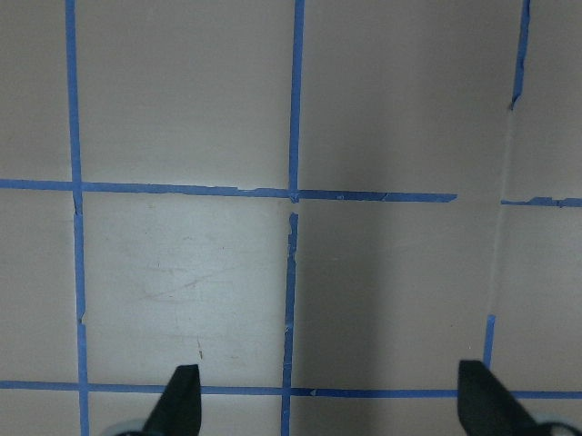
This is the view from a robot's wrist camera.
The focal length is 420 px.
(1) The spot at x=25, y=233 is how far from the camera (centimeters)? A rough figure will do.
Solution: Somewhere near 47 centimeters.
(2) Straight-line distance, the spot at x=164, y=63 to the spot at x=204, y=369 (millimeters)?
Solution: About 352 millimeters apart.
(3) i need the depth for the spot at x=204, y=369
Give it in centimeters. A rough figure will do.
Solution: The camera is 50 centimeters from the spot at x=204, y=369.
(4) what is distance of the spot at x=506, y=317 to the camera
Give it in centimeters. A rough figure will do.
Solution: Close to 50 centimeters.
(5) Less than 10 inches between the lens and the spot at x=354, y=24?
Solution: no
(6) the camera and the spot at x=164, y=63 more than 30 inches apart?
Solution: no
